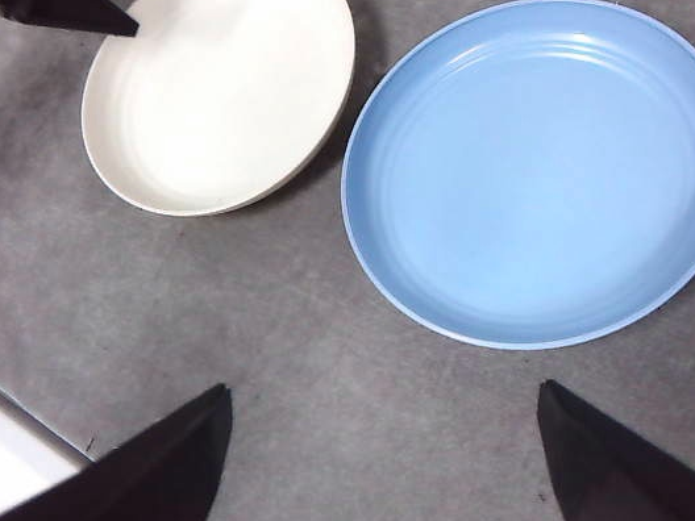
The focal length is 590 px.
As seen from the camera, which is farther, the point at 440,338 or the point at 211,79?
the point at 211,79

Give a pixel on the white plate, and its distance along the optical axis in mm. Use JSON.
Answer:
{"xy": [215, 78], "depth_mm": 431}

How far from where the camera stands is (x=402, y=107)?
1.160 ft

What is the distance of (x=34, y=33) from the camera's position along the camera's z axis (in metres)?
0.538

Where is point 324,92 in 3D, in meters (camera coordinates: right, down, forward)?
(-0.015, -0.110, 0.390)

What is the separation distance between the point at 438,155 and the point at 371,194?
1.79 inches

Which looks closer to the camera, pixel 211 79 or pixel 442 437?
pixel 442 437

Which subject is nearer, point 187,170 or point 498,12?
point 498,12

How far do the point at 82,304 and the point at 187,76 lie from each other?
0.177 metres

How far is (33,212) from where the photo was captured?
0.464 metres

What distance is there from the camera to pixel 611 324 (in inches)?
10.42

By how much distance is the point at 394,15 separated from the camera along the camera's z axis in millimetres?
401

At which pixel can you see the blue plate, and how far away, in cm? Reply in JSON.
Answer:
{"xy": [542, 170], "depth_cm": 31.9}

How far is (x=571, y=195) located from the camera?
309 millimetres

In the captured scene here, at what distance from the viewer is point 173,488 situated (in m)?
0.097

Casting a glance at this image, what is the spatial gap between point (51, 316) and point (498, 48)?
13.47 inches

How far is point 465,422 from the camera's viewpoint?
0.974 feet

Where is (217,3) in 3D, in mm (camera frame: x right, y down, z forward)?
(-96, -192, 450)

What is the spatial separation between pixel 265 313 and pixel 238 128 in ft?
0.434
